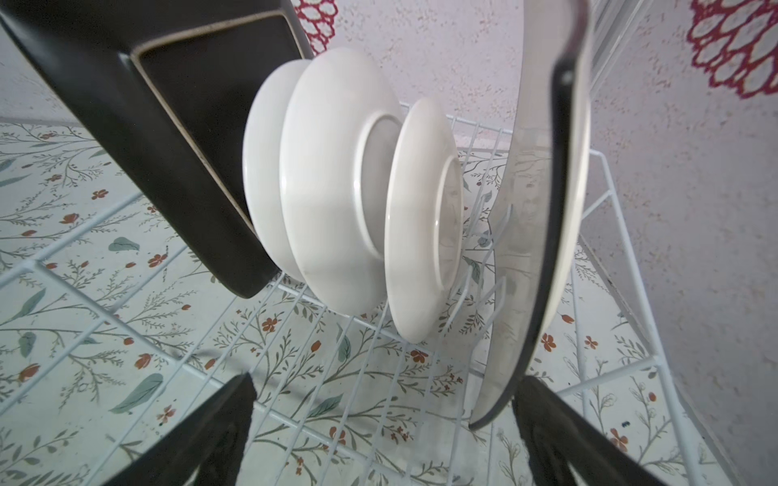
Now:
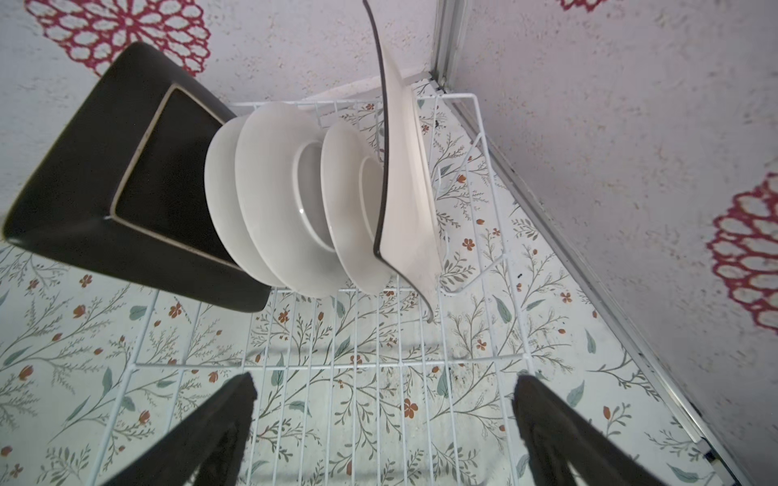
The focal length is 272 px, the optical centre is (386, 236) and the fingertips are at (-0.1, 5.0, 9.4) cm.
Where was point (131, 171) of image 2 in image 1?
[183, 38]
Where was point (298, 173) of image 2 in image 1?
[365, 146]
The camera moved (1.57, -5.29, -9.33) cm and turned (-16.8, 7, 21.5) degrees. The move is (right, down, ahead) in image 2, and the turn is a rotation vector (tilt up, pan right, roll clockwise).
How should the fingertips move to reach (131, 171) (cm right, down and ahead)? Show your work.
Match in image 1: (183, 38)
Lens distortion: small
With the camera's turn undone = (183, 38) rotated by (16.8, -7, -21.5) degrees = (-57, -13)
Shift in x = -57 - 131 = -188 px
Pixels from centre = -57 - 386 = -443 px
Depth = (focal length × move right - pixels from centre × move ahead) / shift = (272 × 1.57 - (-443) × (-9.33)) / (-188) = (427.04 - 4133.19) / (-188) = -3706.15 / (-188) = 19.7 cm
Right of the camera ≈ -18.5 cm
Down from the camera ≈ -4.4 cm
From the fingertips = (right, down, depth) - fingertips = (-18.5, -4.4, 19.7) - (-0.1, 5.0, 9.4) = (-18.4, -9.4, 10.3) cm
Between the fingers? no
